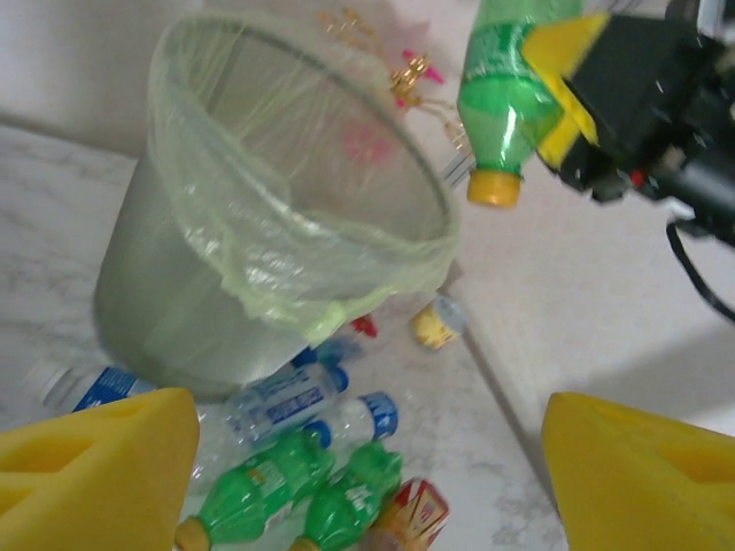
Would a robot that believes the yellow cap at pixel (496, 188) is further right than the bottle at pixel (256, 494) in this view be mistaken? No.
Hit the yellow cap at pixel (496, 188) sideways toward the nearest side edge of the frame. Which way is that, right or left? Right.
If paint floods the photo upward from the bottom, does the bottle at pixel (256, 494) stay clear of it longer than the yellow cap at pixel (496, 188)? No.
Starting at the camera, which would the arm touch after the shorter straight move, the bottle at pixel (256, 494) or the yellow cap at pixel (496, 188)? The yellow cap.
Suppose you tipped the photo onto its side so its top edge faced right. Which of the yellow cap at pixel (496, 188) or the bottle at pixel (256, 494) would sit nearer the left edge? The bottle.
